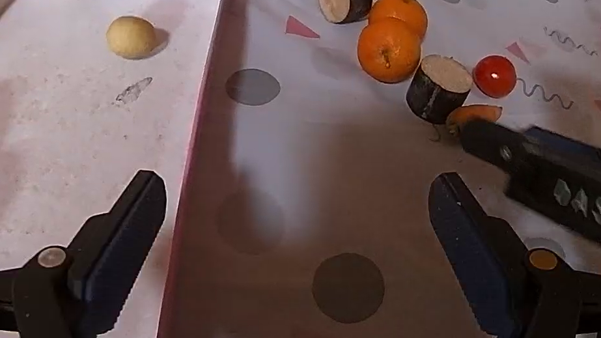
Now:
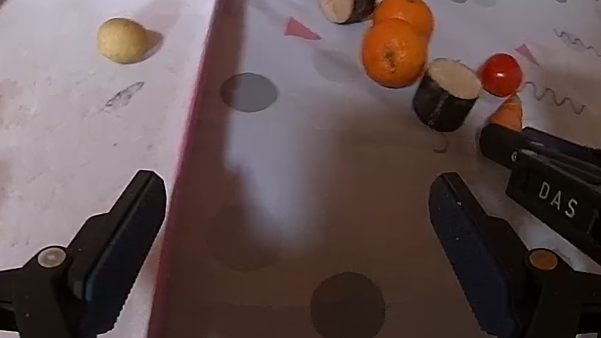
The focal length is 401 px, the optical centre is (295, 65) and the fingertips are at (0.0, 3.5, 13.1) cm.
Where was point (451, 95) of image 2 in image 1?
[443, 89]
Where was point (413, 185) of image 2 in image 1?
[408, 174]
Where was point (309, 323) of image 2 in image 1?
[312, 302]
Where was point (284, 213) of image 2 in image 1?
[287, 200]
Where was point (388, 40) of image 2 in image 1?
[383, 38]
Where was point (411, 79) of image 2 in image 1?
[405, 75]
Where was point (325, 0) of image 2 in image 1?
[324, 0]
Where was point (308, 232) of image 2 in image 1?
[310, 217]
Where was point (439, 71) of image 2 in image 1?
[431, 67]
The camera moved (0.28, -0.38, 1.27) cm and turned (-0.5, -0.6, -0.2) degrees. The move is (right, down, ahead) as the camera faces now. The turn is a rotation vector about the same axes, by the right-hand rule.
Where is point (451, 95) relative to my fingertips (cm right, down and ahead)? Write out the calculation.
Match in image 1: (443, 89)
Lens distortion: small
With the camera's turn undone = (443, 89) rotated by (0.5, 0.6, 0.2) degrees = (448, 86)
Shift in y = 86 - 95 = -9 px, too small to triangulate
Depth by eye ~ 19.8 cm
Right of the camera ~ 8.2 cm
Down from the camera ~ 1.6 cm
Offset = (right, down, depth) - fingertips = (8.2, 1.6, 19.8) - (0.0, 3.5, 13.1) = (8.2, -1.9, 6.7) cm
Between the fingers? no
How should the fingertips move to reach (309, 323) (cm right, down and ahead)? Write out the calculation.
Match in image 1: (312, 302)
Lens distortion: too large to triangulate
Depth by eye ~ 12.8 cm
Right of the camera ~ 0.5 cm
Down from the camera ~ 9.7 cm
Offset = (right, down, depth) - fingertips = (0.5, 9.7, 12.8) - (0.0, 3.5, 13.1) = (0.5, 6.2, -0.3) cm
Between the fingers? no
